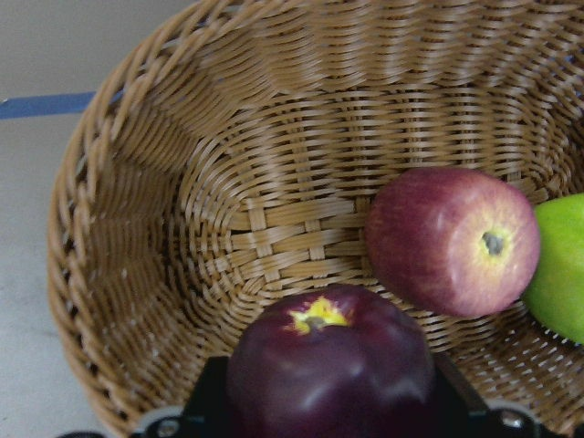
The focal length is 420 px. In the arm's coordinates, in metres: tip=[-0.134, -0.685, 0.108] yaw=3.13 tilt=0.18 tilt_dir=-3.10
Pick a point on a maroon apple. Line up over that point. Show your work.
Maroon apple: pixel (328, 366)
Spot straight below the gripper: (325, 371)
Offset right in the image ≈ -0.006 m
Offset up in the image ≈ 0.017 m
Image right, in the arm's axes = (cos(yaw), sin(yaw)) = (cos(3.13), sin(3.13)) = (-1.000, 0.012)
Image up, in the arm's axes = (-sin(yaw), cos(yaw)) = (-0.012, -1.000)
Move = offset right × image right + offset up × image up = -0.006 × (-1.000, 0.012) + 0.017 × (-0.012, -1.000) = (0.006, -0.017) m
New position = tip + move = (-0.134, -0.685) + (0.006, -0.017) = (-0.128, -0.702) m
Distance to move = √(0.006² + (-0.017)²) = 0.018 m
Lined up to begin with (within 0.02 m)? 0.018 < 0.02, so yes
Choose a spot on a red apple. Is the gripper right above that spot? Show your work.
Red apple: pixel (452, 239)
Spot straight below the gripper: (325, 371)
Offset right in the image ≈ 0.061 m
Offset up in the image ≈ 0.045 m
Image right, in the arm's axes = (cos(yaw), sin(yaw)) = (cos(3.13), sin(3.13)) = (-1.000, 0.012)
Image up, in the arm's axes = (-sin(yaw), cos(yaw)) = (-0.012, -1.000)
Move = offset right × image right + offset up × image up = 0.061 × (-1.000, 0.012) + 0.045 × (-0.012, -1.000) = (-0.062, -0.044) m
New position = tip + move = (-0.134, -0.685) + (-0.062, -0.044) = (-0.196, -0.729) m
Distance to move = √((-0.062)² + (-0.044)²) = 0.076 m
Lined up (within 0.02 m)? 0.076 ≥ 0.02, so no
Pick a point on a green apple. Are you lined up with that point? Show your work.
Green apple: pixel (561, 268)
Spot straight below the gripper: (325, 371)
Offset right in the image ≈ 0.132 m
Offset up in the image ≈ 0.024 m
Image right, in the arm's axes = (cos(yaw), sin(yaw)) = (cos(3.13), sin(3.13)) = (-1.000, 0.012)
Image up, in the arm's axes = (-sin(yaw), cos(yaw)) = (-0.012, -1.000)
Move = offset right × image right + offset up × image up = 0.132 × (-1.000, 0.012) + 0.024 × (-0.012, -1.000) = (-0.132, -0.022) m
New position = tip + move = (-0.134, -0.685) + (-0.132, -0.022) = (-0.266, -0.707) m
Distance to move = √((-0.132)² + (-0.022)²) = 0.134 m
Lined up (within 0.02 m)? 0.134 ≥ 0.02, so no
